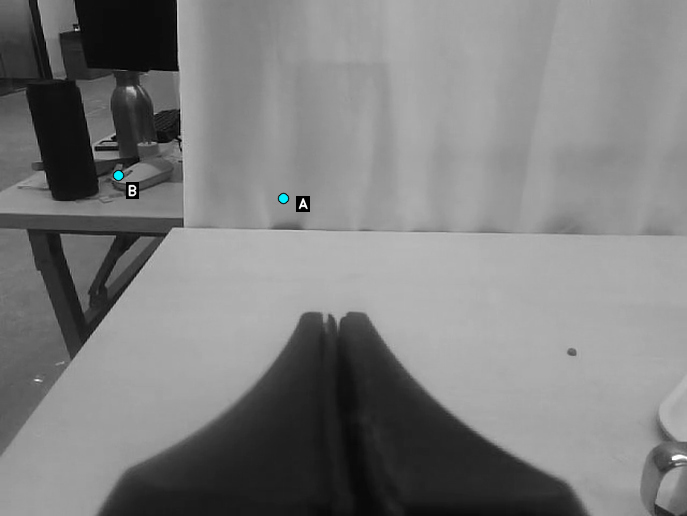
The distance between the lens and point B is 0.942 m.
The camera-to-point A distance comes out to 0.693 m.
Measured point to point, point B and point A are 0.409 m apart.
